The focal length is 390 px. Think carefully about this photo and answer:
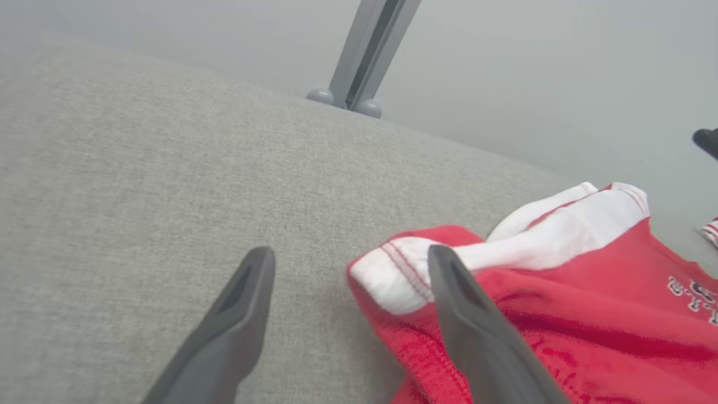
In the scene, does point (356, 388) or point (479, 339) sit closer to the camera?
point (479, 339)

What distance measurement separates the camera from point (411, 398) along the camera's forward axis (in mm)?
121

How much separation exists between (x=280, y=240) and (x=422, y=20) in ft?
1.463

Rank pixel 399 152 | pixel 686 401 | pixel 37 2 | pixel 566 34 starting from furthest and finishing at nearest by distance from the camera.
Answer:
pixel 566 34 > pixel 37 2 > pixel 399 152 > pixel 686 401

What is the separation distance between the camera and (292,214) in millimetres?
186

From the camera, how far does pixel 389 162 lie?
25.9 centimetres

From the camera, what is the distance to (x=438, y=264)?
3.77 inches

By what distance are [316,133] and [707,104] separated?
73.2 cm

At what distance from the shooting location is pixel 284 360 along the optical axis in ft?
0.443

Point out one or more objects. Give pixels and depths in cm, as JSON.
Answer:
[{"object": "garment", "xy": [604, 371], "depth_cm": 12.9}]

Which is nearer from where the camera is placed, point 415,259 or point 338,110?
point 415,259

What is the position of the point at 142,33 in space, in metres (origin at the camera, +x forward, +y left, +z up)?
(0.476, 0.266, 0.207)

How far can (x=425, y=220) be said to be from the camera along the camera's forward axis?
0.725 ft

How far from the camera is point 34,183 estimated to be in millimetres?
147

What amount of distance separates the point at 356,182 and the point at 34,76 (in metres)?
0.174

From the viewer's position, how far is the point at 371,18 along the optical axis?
19.88 inches

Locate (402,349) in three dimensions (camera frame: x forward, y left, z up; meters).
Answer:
(0.124, -0.014, -0.047)

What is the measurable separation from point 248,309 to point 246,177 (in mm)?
123
